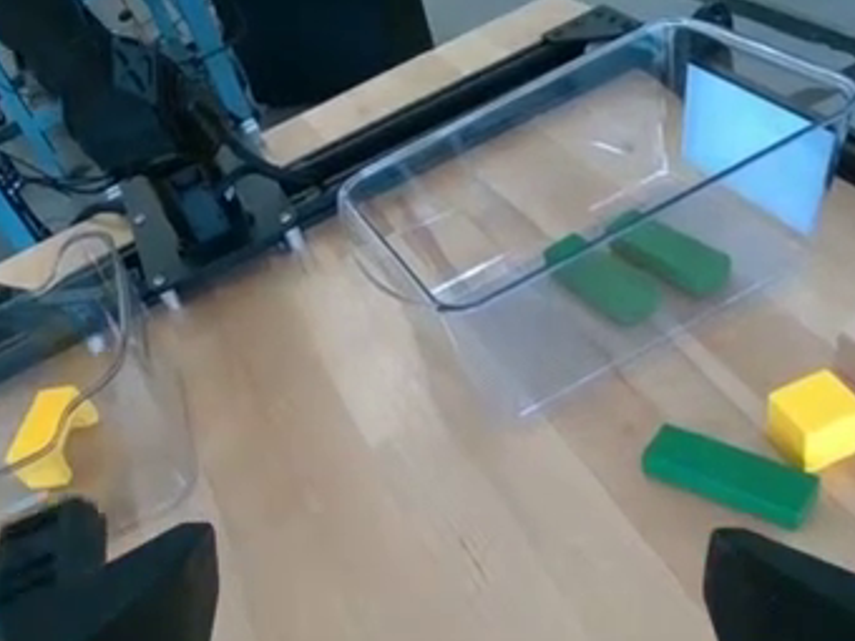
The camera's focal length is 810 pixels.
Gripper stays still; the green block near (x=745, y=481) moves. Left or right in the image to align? left
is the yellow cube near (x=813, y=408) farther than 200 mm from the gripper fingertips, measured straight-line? yep
